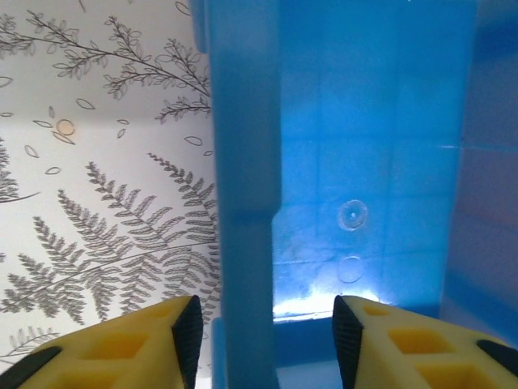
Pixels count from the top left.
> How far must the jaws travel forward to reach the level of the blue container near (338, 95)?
9.7 centimeters.
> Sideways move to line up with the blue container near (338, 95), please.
Right by 3.7 centimeters.
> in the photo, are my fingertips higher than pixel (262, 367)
Yes.
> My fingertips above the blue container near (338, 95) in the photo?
No.
